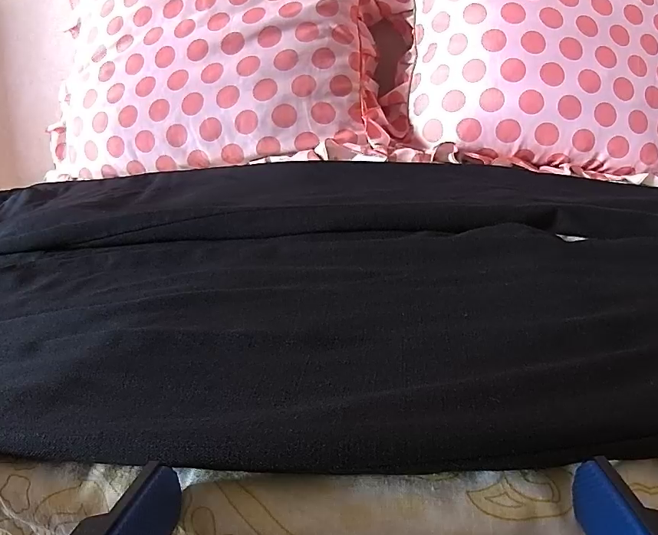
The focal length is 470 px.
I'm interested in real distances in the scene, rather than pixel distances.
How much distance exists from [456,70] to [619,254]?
0.356 m

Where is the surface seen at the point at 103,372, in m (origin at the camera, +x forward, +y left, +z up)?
(0.159, 0.084, -0.036)

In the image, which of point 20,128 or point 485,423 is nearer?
point 485,423

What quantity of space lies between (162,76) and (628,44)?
564mm

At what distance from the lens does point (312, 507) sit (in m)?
0.105

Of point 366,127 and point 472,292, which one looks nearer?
point 472,292

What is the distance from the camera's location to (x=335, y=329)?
6.93 inches

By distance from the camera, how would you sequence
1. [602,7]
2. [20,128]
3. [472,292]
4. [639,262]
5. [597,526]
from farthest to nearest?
[20,128], [602,7], [639,262], [472,292], [597,526]

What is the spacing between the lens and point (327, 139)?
0.537 meters

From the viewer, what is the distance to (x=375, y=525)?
10.2 centimetres

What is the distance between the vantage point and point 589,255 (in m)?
0.226

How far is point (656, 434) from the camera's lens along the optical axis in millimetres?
105

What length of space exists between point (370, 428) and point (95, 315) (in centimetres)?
14.9

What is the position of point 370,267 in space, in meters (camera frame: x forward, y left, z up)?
(0.229, -0.020, 0.000)

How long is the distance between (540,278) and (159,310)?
17.3 centimetres

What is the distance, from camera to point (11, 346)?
18.4 cm

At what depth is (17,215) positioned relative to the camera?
1.390 ft

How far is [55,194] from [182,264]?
365 mm

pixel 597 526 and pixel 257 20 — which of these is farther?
pixel 257 20

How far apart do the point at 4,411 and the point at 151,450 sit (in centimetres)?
7.1

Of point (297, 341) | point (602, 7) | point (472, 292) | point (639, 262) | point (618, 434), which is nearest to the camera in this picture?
point (618, 434)

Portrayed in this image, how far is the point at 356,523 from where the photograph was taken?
0.102 m

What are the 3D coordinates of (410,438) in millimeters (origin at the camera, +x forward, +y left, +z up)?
(114, -21, -43)
